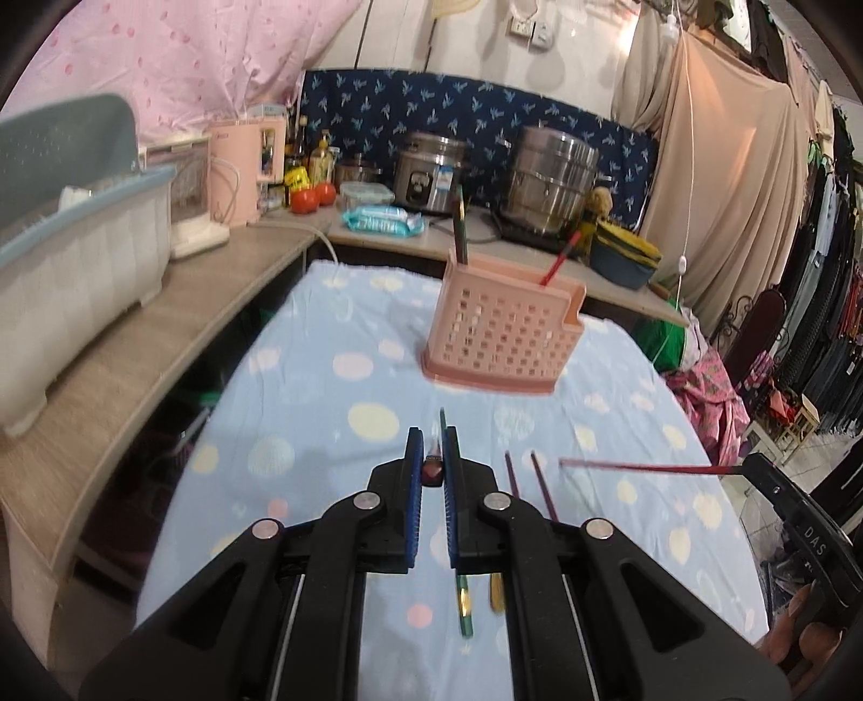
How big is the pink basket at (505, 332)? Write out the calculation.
Real span ≈ 16.1 cm
Opposite edges: (490, 389), (523, 266)
Span in the image = √((523 − 490)² + (389 − 266)²) = 127 px
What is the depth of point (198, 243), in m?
0.465
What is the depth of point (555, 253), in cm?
95.4
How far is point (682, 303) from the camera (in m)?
1.029
